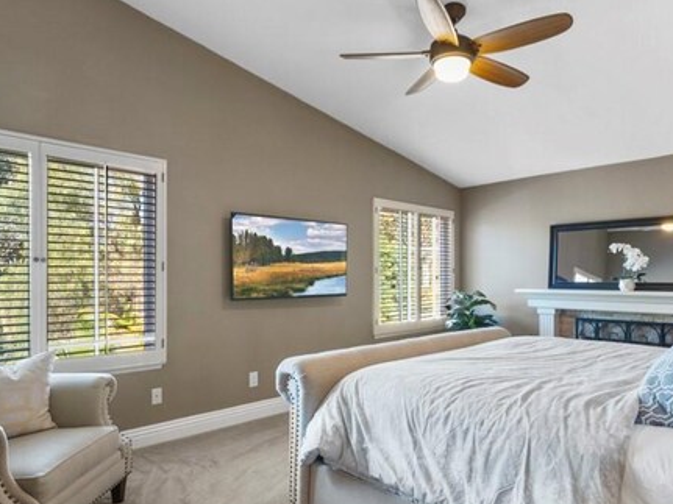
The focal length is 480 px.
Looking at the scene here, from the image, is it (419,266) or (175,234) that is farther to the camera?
(419,266)

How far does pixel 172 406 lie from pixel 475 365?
238 cm

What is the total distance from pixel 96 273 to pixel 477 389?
263 cm

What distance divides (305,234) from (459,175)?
2264mm

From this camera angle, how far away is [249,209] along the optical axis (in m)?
4.07

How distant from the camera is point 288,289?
4.24m

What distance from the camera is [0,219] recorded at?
2.98m

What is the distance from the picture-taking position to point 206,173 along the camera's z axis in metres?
3.87

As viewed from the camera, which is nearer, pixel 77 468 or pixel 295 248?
pixel 77 468

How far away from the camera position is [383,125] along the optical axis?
4.72 meters

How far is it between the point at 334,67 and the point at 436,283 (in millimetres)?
2870

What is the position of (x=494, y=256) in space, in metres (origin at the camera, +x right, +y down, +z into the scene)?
(1.90, 0.06, 5.64)

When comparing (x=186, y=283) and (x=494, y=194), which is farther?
(x=494, y=194)

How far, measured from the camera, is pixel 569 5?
2.81 m

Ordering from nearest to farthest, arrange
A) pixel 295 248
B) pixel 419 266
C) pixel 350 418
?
1. pixel 350 418
2. pixel 295 248
3. pixel 419 266

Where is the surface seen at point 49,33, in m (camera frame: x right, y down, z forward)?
(-1.80, -1.37, 3.24)

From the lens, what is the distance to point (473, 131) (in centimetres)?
455

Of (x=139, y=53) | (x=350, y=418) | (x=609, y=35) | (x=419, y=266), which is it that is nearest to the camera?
(x=350, y=418)

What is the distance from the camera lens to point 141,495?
2.65 m

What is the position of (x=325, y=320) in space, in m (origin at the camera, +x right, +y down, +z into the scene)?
(-0.09, 0.66, 4.58)

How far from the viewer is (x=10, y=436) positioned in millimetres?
2280

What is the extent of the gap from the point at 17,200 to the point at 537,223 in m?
4.66

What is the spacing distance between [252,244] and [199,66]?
143 centimetres
